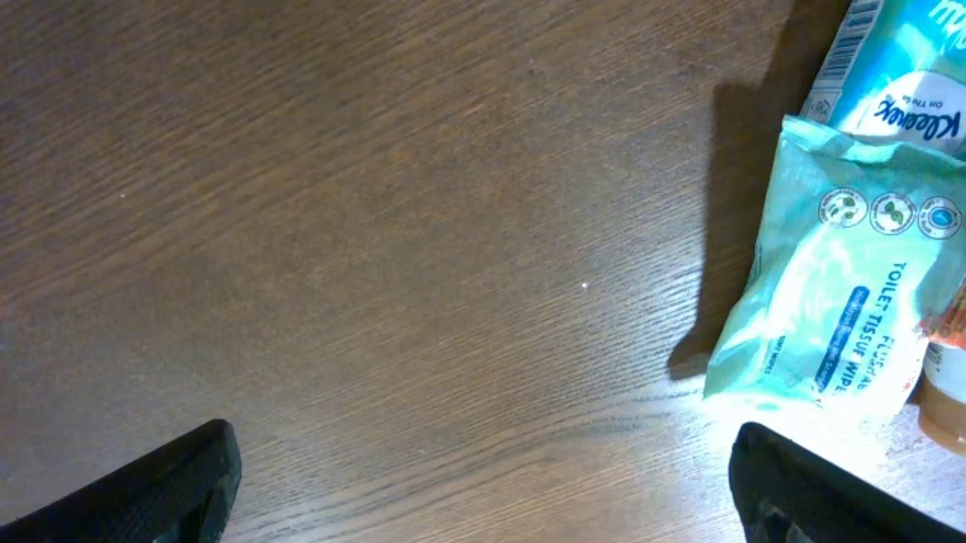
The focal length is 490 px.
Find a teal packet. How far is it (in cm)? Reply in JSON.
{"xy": [861, 248], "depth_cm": 16.9}
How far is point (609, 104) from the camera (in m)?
0.193
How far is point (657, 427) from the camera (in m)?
0.241
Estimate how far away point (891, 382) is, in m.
0.185
